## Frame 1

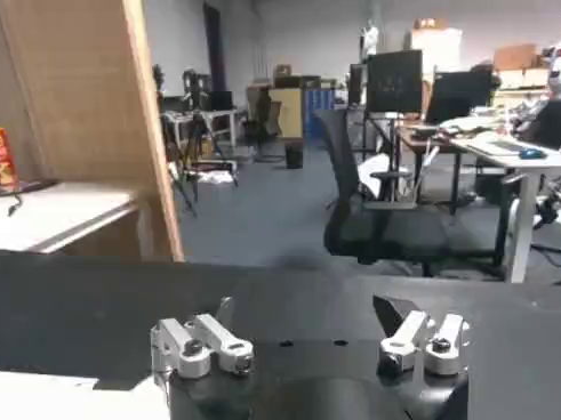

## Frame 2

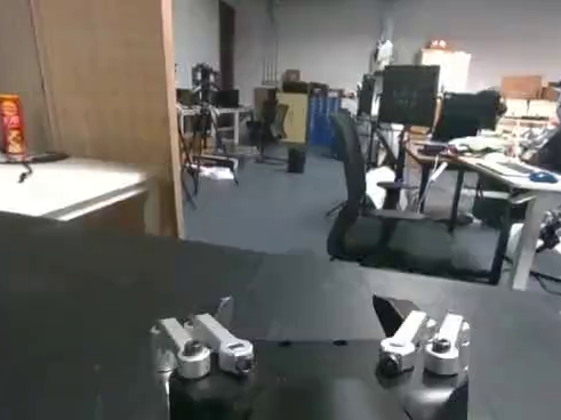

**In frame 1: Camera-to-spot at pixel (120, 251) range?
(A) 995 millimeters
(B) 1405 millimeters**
(B) 1405 millimeters

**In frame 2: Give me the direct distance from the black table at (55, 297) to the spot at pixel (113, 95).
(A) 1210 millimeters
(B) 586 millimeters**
(A) 1210 millimeters

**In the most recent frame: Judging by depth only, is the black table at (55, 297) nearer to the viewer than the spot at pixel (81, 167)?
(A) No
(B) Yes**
(B) Yes

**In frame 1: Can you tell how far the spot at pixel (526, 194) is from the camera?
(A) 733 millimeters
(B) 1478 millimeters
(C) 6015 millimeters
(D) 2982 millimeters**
(B) 1478 millimeters

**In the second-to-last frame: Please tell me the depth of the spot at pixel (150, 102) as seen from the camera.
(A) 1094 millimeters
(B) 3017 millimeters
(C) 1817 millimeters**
(A) 1094 millimeters

